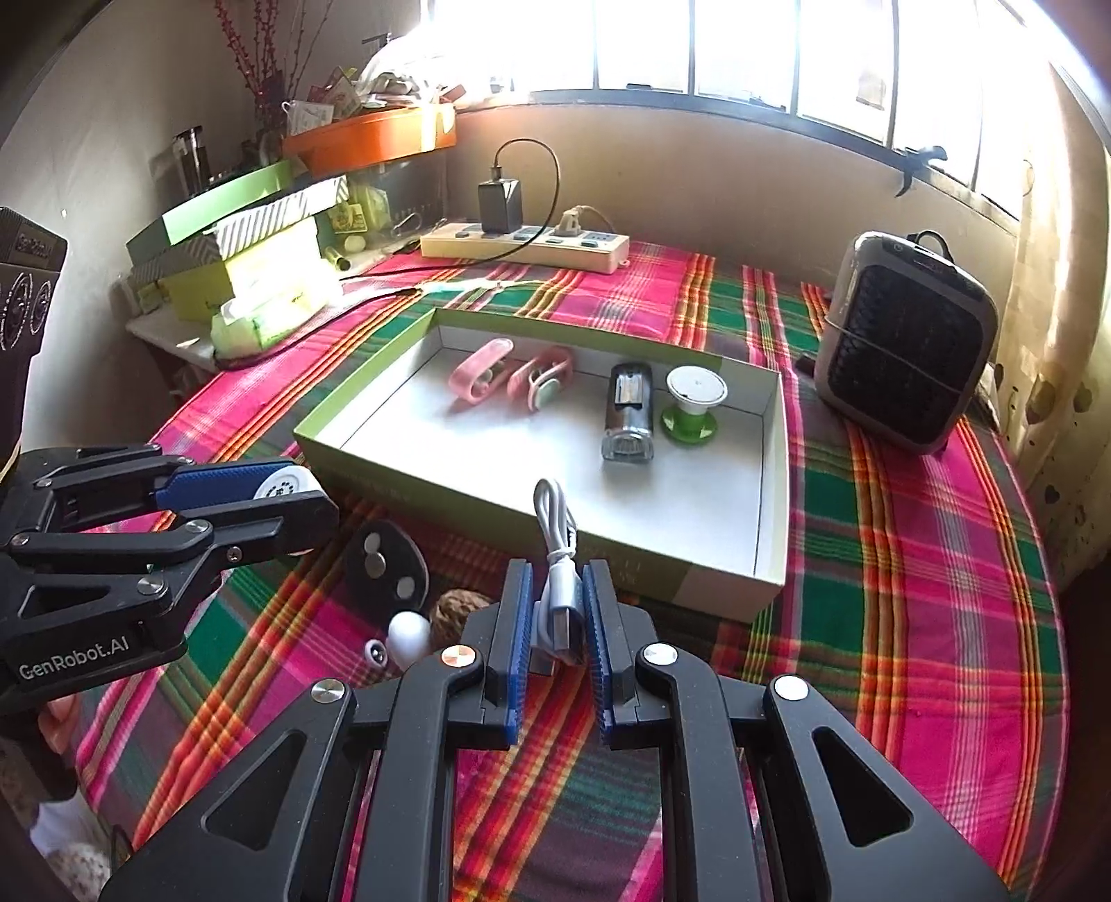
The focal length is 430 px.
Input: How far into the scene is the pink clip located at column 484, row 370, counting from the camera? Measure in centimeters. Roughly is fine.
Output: 25 cm
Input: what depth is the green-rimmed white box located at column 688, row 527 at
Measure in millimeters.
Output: 195 mm
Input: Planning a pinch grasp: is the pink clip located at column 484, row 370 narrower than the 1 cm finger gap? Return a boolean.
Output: false
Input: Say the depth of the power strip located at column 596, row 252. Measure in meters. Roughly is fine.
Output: 0.40 m
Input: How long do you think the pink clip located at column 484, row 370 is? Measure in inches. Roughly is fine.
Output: 2 in
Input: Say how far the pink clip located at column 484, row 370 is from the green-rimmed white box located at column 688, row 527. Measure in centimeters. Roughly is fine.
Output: 15 cm
